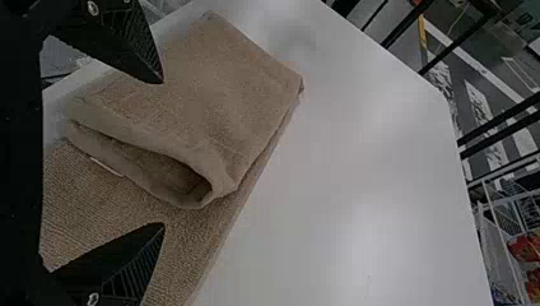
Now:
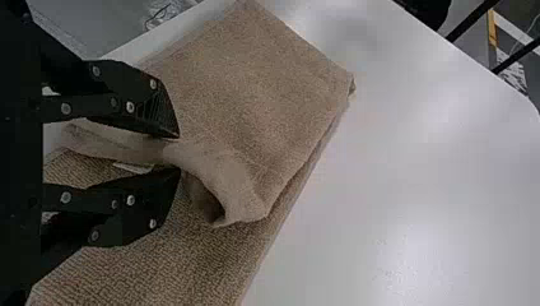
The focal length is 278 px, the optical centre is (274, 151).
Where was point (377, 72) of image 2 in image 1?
[321, 71]
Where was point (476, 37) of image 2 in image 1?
[410, 41]
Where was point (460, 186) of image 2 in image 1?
[387, 159]
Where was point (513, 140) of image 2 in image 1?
[428, 124]
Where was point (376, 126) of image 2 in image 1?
[322, 115]
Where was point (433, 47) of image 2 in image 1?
[366, 51]
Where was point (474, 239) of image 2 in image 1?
[397, 196]
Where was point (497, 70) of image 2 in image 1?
[424, 70]
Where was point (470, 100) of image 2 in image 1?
[396, 93]
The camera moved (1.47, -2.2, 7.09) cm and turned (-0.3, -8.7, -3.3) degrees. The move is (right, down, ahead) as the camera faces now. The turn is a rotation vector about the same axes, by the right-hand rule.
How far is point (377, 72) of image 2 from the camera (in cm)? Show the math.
Match in image 1: (321, 71)
Lens distortion: small
Without the rotation = (321, 71) rotated by (0.3, 8.7, 3.3) degrees = (371, 70)
Parallax in x = 371 - 377 = -6 px, too small to triangulate
Depth by eye ≈ 41.0 cm
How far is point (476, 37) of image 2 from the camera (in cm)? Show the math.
Match in image 1: (410, 41)
Lens distortion: small
Without the rotation = (410, 41) rotated by (0.3, 8.7, 3.3) degrees = (474, 39)
Parallax in x = 474 - 476 = -2 px, too small to triangulate
Depth by eye ≈ 329.5 cm
